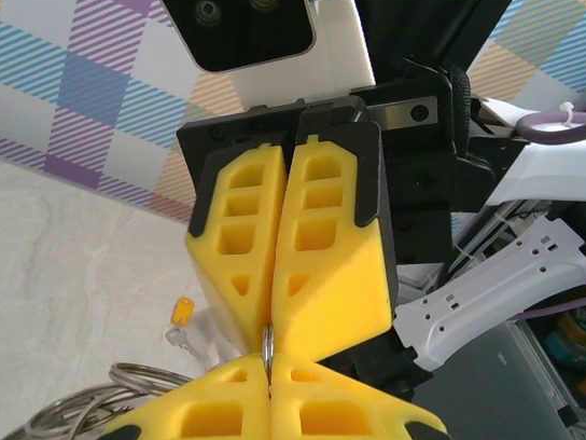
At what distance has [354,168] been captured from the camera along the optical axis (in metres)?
0.115

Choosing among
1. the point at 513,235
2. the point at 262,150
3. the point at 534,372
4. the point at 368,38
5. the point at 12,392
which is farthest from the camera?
the point at 534,372

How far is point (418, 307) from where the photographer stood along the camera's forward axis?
1.533 ft

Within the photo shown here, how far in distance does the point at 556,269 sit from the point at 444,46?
0.958ft

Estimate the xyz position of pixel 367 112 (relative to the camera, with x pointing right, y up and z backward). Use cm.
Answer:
(2.5, 3.7, -14.6)

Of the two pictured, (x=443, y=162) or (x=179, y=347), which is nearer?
(x=443, y=162)

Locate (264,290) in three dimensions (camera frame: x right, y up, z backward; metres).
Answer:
(-0.007, -0.017, -0.100)

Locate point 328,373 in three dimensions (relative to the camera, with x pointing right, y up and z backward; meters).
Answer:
(0.007, -0.029, -0.080)

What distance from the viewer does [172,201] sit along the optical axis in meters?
0.720

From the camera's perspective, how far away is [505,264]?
1.421ft

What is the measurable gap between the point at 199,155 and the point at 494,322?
1.270 feet

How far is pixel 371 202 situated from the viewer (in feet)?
0.349

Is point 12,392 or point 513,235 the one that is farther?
point 513,235

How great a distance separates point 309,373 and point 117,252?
53.0 cm

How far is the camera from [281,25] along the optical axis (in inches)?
4.96

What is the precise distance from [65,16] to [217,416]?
624mm

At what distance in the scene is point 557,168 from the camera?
0.289 meters

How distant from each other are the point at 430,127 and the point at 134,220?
1.793 ft

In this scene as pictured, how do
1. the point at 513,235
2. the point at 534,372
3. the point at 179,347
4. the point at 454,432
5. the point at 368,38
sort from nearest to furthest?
the point at 368,38 → the point at 179,347 → the point at 454,432 → the point at 513,235 → the point at 534,372

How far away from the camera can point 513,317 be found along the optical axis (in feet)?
1.479

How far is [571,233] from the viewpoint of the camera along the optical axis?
402 millimetres

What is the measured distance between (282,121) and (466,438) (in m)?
0.635

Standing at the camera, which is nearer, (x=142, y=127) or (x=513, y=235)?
(x=142, y=127)
